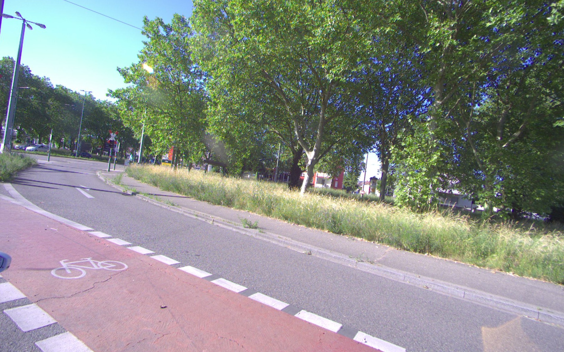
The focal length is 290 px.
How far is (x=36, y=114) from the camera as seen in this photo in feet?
200

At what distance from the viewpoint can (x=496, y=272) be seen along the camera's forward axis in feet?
21.6

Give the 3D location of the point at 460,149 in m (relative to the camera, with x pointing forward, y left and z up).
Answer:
(24.55, -14.98, 2.81)

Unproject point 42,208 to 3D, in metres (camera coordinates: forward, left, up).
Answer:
(7.77, 6.46, -0.63)

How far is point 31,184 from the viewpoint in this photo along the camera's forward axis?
1238 centimetres

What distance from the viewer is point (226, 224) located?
9.03 meters

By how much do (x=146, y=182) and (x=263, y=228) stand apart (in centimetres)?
1426

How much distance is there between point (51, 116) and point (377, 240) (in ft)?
292

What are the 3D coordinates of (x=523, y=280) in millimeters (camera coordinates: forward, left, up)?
(6242, -5162, -2000)

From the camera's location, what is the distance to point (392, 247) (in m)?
8.11

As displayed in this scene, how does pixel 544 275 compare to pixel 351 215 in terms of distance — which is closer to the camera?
pixel 544 275

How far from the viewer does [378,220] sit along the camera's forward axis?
887 cm

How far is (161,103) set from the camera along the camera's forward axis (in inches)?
988

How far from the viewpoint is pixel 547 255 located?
264 inches

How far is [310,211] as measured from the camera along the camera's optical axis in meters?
10.5

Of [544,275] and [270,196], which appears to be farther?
[270,196]

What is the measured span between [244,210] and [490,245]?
27.2 feet

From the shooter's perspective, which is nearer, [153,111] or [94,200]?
[94,200]

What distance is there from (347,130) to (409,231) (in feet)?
76.6

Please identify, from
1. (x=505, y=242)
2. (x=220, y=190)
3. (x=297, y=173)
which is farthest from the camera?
(x=297, y=173)

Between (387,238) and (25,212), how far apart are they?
9255mm

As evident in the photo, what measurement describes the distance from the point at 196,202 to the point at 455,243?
33.1ft

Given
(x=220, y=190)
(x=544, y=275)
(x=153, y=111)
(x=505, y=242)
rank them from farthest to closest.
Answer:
(x=153, y=111), (x=220, y=190), (x=505, y=242), (x=544, y=275)
